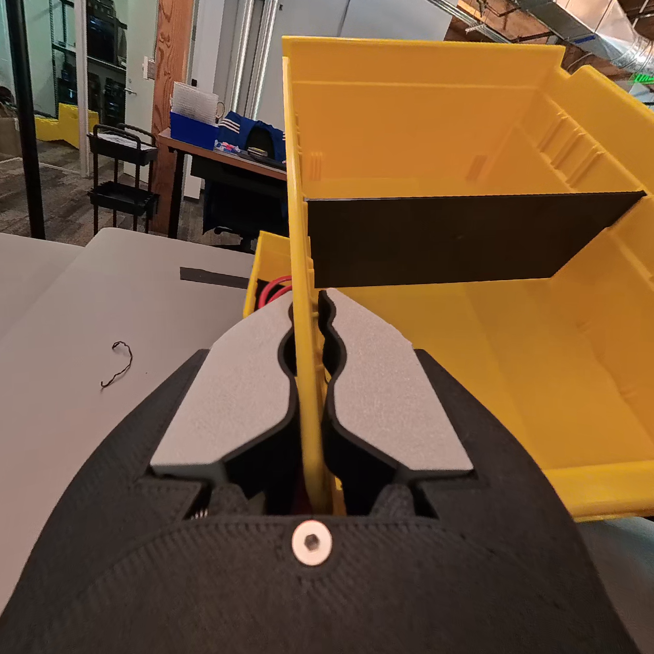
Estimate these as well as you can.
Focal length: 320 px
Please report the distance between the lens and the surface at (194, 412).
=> 0.074 metres
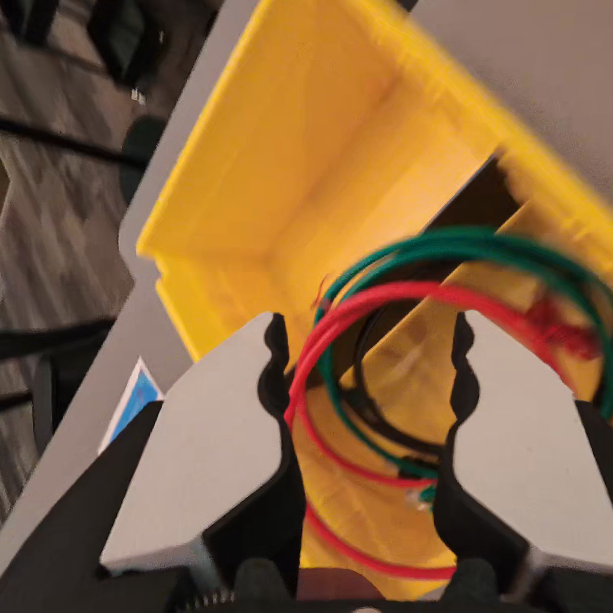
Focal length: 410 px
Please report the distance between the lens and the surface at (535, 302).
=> 0.220 metres
